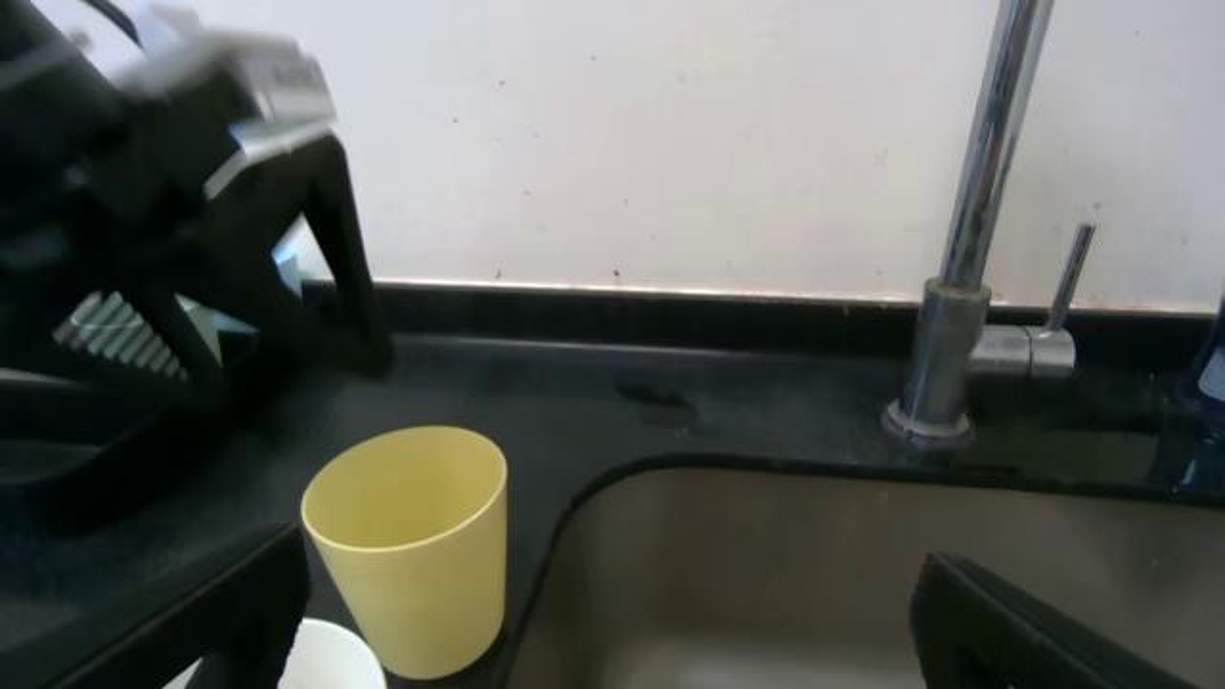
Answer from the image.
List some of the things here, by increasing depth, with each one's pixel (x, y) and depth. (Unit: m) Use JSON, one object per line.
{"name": "yellow cup", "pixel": [408, 525], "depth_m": 0.275}
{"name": "metal faucet", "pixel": [952, 337], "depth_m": 0.365}
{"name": "metal sink", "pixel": [688, 578], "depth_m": 0.369}

